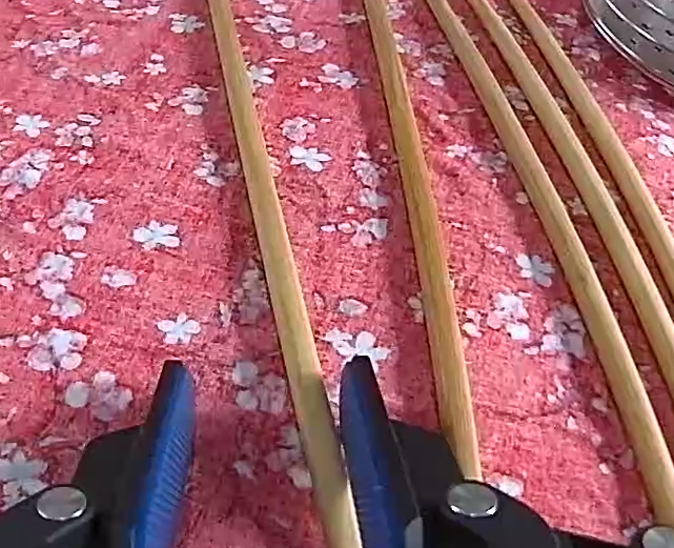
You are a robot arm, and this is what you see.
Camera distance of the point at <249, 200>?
6.3 inches
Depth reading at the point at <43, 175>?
6.1 inches
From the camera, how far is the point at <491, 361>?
5.7 inches
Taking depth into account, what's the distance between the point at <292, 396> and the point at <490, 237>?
2.7 inches
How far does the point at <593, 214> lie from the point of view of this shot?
6.8 inches
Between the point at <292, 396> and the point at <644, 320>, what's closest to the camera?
The point at <292, 396>
